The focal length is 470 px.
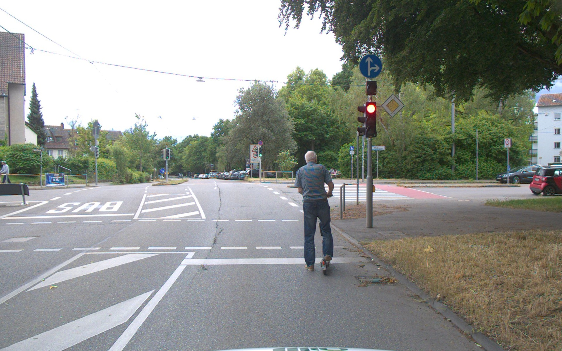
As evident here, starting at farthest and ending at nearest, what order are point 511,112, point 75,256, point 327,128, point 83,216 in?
1. point 327,128
2. point 511,112
3. point 83,216
4. point 75,256

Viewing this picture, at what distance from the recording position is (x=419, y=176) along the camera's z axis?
42434 mm

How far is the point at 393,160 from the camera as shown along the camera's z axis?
143 feet

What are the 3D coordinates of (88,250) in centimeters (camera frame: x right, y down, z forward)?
(-374, 141, 899)

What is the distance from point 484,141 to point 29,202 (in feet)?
121

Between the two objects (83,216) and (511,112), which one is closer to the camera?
(83,216)

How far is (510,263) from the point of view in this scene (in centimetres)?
619

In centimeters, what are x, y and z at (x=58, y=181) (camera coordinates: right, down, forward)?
(-1641, 61, 3421)

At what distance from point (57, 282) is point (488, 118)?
45.5 metres

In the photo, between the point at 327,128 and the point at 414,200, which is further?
the point at 327,128

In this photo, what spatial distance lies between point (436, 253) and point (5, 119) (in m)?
44.3

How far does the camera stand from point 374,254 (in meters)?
8.44

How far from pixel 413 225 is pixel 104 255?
756 cm

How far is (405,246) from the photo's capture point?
799 centimetres

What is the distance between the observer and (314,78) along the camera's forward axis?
7900cm

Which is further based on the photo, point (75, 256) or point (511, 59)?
point (511, 59)

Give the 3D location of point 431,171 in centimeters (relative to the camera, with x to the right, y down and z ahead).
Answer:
(1319, -12, 4263)

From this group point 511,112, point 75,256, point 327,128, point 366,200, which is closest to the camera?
point 75,256

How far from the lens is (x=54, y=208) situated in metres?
17.9

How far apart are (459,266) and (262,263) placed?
3.13 metres

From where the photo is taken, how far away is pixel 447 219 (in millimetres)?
13289

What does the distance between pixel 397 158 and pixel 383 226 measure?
3250 centimetres

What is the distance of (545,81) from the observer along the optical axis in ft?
52.4
